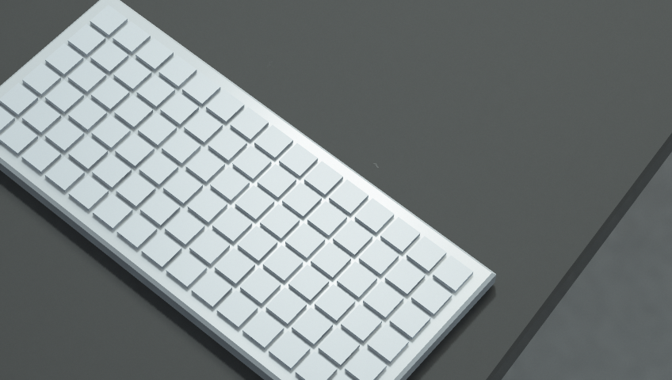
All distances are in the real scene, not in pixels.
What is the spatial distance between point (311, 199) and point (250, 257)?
0.05 meters

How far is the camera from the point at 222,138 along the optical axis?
1028mm

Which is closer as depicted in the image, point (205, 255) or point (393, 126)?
point (205, 255)

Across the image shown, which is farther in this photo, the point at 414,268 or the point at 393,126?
the point at 393,126

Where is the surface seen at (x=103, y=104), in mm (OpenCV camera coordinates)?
(-137, -51, 1039)

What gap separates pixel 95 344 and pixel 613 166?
0.32 metres

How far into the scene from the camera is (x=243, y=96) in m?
1.05

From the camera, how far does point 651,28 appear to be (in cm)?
109.5

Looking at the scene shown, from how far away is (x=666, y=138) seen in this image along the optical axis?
1054 millimetres

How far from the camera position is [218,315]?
97.2 cm

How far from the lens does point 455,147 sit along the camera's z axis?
3.437 feet

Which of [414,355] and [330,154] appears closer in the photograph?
[414,355]

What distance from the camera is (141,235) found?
39.13 inches

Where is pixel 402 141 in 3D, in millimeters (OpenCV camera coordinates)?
(39, -29, 1049)

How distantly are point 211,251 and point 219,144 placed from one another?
0.233 ft

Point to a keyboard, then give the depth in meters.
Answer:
(228, 207), 1.008 meters

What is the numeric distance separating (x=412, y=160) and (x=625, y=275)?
0.80m

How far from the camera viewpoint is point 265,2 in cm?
110.0
